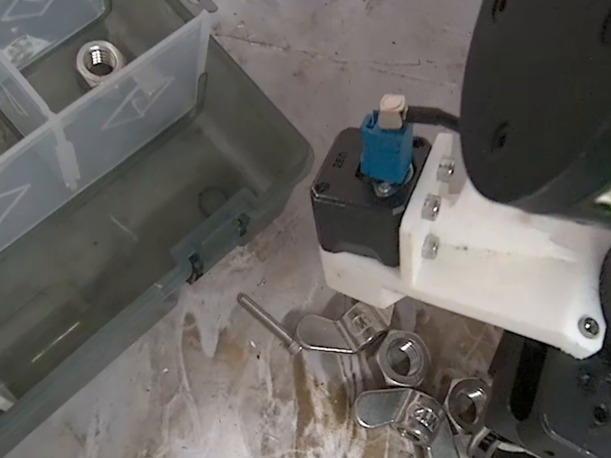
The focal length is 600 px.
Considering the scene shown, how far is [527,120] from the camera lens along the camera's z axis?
4.21 inches

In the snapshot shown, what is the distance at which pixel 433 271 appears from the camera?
0.641 feet

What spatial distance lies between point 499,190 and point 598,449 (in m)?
0.10

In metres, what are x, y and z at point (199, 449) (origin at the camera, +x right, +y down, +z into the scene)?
(-0.045, 0.088, 0.244)

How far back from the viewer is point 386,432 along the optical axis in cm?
26.5

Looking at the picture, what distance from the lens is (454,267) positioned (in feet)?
0.64

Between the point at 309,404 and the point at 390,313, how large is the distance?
0.186ft

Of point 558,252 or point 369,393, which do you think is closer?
point 558,252

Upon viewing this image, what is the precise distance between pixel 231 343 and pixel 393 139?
12.6cm

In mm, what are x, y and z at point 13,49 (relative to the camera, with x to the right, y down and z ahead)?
(-131, -72, 281)

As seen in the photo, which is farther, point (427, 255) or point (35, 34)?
point (35, 34)

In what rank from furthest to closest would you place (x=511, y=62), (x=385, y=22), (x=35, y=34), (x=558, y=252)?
(x=385, y=22) → (x=35, y=34) → (x=558, y=252) → (x=511, y=62)

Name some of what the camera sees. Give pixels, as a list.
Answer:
- single hex nut (97, 64)

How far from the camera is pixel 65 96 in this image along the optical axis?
0.29 metres

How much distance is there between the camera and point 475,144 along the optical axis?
0.12m

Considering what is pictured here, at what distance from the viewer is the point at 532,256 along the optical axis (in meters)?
0.19

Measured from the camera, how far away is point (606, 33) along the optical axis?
9.2 centimetres

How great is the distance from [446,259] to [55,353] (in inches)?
6.39
